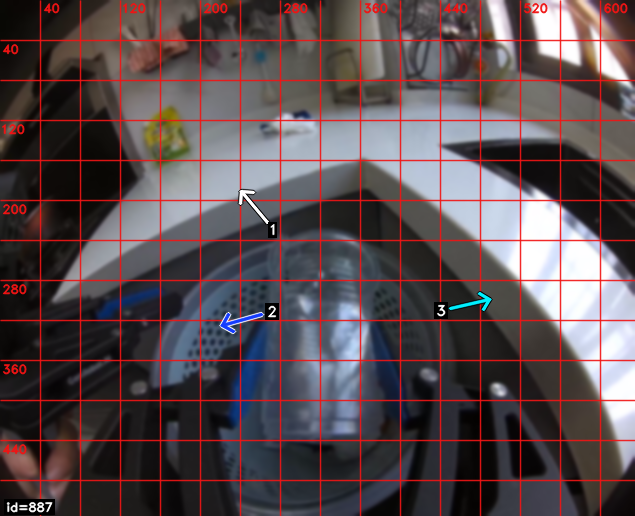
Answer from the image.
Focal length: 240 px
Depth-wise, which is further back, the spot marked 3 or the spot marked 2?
the spot marked 2

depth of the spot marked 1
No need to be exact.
23 centimeters

